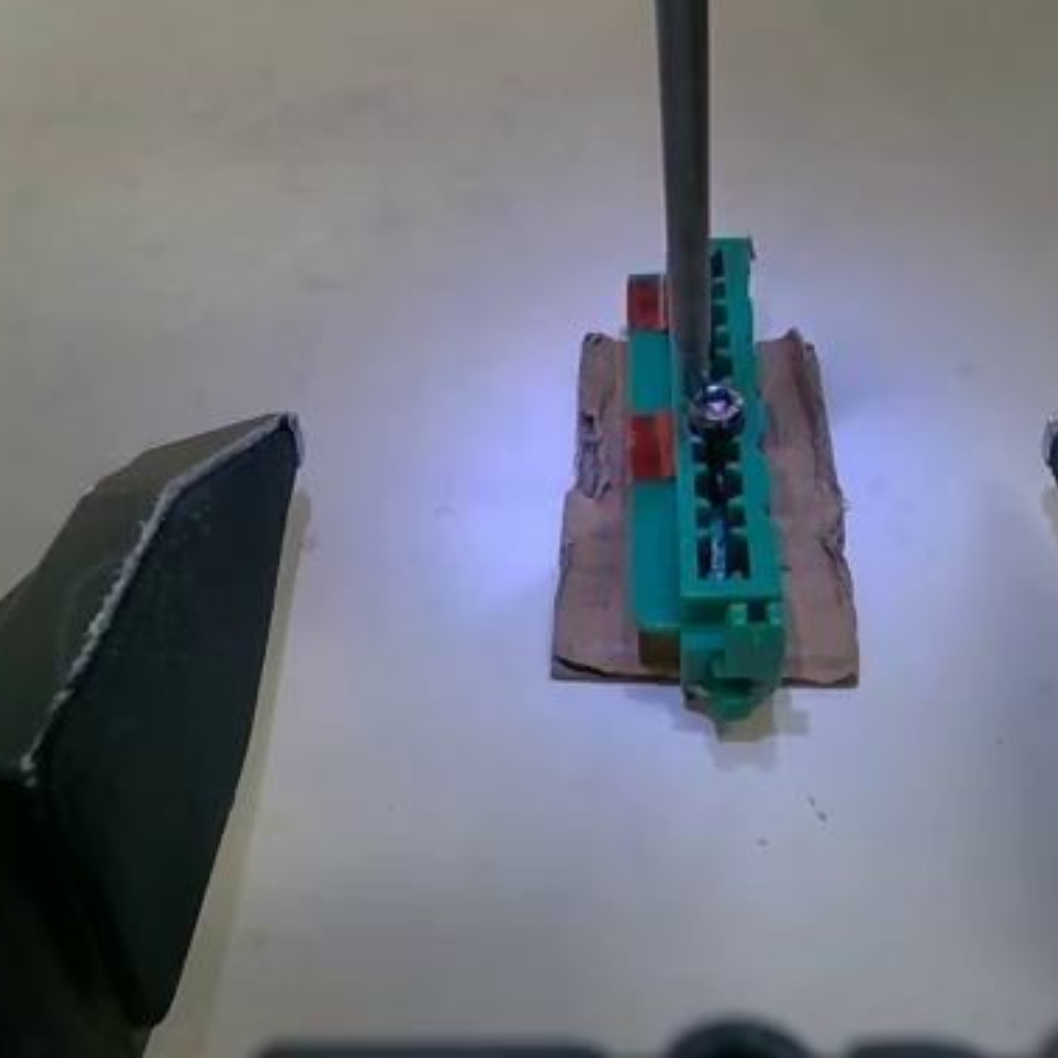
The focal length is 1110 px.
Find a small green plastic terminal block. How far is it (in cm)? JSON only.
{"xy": [706, 580], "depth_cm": 9.3}
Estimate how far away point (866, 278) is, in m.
0.13
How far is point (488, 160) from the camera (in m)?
0.15
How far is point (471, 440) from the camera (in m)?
0.12
